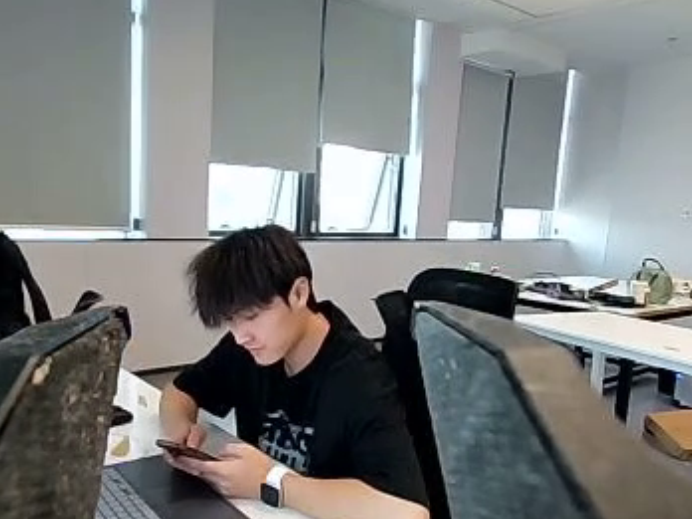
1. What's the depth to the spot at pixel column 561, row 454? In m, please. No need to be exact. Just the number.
0.07
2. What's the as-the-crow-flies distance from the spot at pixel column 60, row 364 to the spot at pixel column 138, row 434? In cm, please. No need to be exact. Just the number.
108
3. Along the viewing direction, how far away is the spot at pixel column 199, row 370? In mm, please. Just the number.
1128
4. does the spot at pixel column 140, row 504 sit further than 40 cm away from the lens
Yep.
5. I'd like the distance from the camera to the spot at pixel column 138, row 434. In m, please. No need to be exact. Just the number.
1.05
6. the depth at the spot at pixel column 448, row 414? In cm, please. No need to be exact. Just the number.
9
